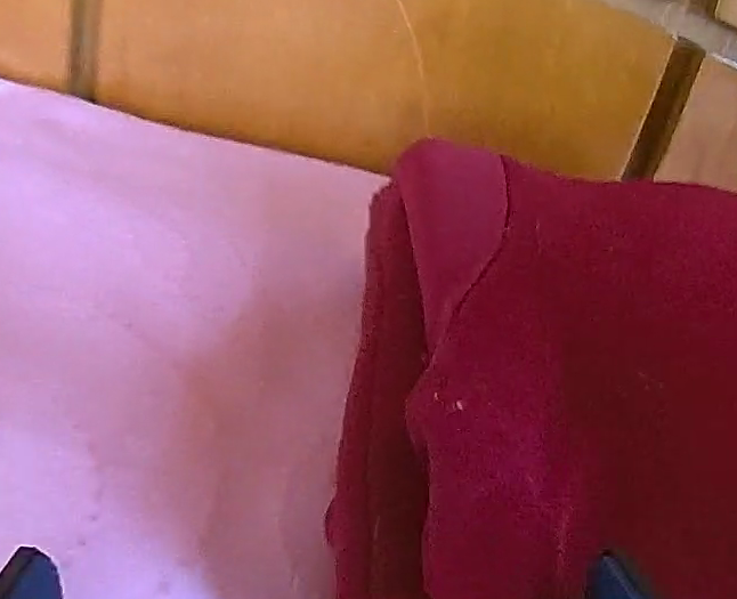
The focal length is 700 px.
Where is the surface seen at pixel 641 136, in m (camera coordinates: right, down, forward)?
(0.181, -0.111, 0.436)

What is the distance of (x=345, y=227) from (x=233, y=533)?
20.3 cm

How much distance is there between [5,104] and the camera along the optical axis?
402 mm

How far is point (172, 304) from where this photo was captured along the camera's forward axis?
11.22 inches

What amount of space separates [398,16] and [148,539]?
1.131 ft

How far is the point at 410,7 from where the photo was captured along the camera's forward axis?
41.2cm

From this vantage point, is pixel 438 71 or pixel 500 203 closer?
pixel 500 203

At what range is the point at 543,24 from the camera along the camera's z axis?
1.333 ft

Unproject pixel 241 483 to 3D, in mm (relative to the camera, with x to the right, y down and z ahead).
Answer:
(-41, 59, 218)

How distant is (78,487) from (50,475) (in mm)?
10

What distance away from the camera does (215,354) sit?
0.266 meters

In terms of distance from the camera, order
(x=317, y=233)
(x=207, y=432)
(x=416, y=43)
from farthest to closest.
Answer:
1. (x=416, y=43)
2. (x=317, y=233)
3. (x=207, y=432)

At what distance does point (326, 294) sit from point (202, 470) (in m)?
0.118

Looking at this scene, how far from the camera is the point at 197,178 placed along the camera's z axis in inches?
14.84

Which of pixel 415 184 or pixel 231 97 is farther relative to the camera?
pixel 231 97

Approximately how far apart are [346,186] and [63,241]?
0.564 feet

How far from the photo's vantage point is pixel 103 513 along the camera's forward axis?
0.195 m

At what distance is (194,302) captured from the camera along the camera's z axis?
0.290 meters

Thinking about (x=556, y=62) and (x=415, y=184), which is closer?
(x=415, y=184)

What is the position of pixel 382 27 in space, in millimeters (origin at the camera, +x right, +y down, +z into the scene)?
(10, -171, 422)

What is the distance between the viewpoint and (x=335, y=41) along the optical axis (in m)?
0.430

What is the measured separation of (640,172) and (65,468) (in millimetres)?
398

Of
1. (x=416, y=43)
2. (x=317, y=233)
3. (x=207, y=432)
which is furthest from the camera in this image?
(x=416, y=43)
